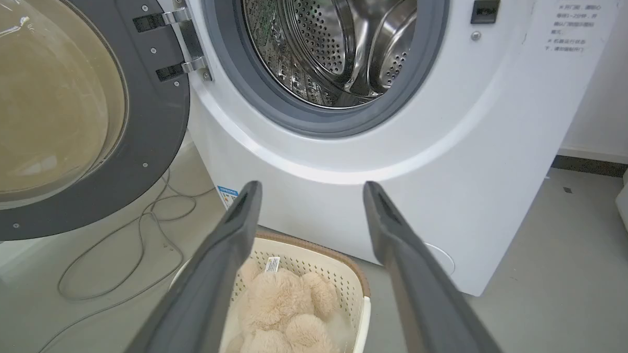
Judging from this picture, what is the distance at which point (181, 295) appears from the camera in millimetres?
64

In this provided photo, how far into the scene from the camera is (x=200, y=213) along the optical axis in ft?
2.608

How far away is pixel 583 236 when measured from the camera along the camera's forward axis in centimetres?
56.3

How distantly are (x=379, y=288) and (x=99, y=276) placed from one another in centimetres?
71.1

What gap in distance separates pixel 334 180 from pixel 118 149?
0.360 meters

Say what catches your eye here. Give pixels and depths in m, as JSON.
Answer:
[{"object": "machine", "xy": [496, 145], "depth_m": 0.293}]

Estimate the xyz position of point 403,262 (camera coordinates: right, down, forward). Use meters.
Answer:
(0.026, 0.025, 0.074)

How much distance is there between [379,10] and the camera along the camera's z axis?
1.954 feet

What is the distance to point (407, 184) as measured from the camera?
1.249 ft

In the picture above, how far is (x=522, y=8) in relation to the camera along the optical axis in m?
0.221

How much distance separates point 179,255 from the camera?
67.1 cm

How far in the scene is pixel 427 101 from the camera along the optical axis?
0.315m

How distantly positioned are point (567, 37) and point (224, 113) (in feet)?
1.575

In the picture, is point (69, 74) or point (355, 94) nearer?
point (69, 74)

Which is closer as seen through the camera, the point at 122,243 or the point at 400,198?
the point at 400,198

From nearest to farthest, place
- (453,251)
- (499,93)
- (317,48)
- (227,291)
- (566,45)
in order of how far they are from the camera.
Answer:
(227,291) → (566,45) → (499,93) → (453,251) → (317,48)

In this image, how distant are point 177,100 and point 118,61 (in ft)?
0.318

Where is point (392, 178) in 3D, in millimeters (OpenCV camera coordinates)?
(118, 3, 386)
